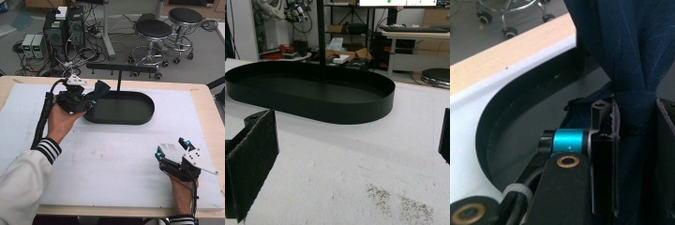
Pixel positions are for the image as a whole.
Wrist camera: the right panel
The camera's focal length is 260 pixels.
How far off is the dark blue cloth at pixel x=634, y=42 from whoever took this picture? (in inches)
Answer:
3.3 in.
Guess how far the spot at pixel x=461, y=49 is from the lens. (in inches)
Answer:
56.0 in.
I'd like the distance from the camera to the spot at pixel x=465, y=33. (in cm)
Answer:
149.4 cm.
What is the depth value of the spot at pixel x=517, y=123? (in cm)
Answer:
29.6 cm.
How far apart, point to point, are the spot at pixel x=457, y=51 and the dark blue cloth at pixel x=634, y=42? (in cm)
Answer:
145.8 cm.
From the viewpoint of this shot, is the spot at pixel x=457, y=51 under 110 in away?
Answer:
Yes.
